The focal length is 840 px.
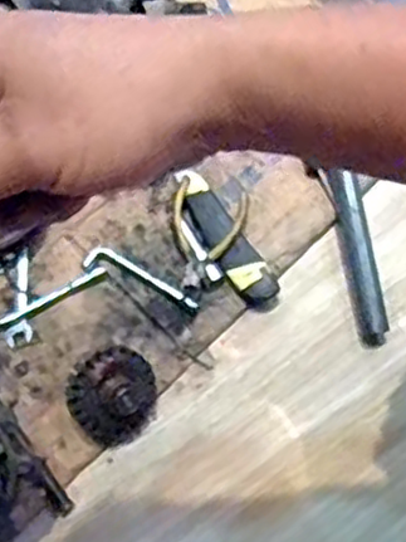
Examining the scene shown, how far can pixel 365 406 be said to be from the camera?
800 millimetres

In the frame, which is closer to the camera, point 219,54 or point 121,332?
point 219,54

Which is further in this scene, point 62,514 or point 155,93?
point 62,514

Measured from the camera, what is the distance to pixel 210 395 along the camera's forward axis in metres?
0.798

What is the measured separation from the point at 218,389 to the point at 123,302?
122mm

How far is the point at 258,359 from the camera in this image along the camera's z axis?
2.644ft

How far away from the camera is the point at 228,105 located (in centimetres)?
27.8

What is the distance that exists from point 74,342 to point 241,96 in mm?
553

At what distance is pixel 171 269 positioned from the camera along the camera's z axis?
2.668 feet

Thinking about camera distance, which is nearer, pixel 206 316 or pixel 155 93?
pixel 155 93

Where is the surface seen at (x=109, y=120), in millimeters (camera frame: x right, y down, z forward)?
(-30, -49, 270)

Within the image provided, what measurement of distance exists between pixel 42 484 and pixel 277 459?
0.216 m

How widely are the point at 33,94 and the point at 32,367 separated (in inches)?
21.77

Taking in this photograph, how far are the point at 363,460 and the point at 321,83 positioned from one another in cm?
57.2

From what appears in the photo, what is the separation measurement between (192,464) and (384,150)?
540mm

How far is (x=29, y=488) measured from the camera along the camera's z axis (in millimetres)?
769

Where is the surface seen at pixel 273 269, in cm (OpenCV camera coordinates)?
(6.8, -0.1, 81.0)

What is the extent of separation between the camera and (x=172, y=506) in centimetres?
77.5

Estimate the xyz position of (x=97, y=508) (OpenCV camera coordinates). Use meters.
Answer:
(-0.096, 0.216, 0.776)

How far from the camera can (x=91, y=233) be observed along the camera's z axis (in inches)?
32.63

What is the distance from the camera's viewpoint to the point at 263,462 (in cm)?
78.4
